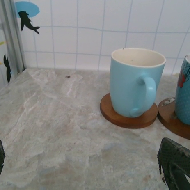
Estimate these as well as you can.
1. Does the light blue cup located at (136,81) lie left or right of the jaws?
Right
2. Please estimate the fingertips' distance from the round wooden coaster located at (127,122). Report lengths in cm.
~20 cm
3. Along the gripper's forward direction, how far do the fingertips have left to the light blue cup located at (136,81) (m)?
~0.14 m
